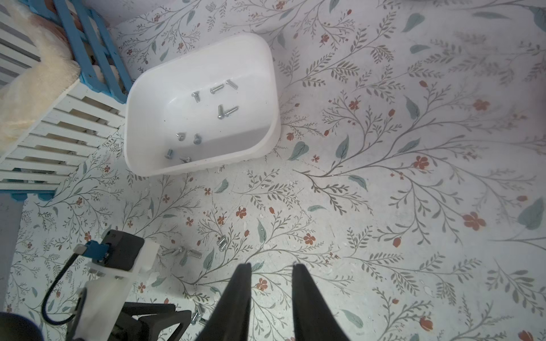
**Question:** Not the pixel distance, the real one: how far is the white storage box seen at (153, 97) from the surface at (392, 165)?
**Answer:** Approx. 391 mm.

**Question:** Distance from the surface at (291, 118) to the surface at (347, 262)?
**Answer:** Approx. 201 mm.

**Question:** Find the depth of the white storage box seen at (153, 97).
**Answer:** Approx. 339 mm.

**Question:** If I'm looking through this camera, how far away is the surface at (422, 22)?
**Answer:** Approx. 262 mm.

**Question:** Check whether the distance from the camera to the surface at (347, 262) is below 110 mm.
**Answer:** No.

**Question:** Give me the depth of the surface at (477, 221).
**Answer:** Approx. 211 mm.

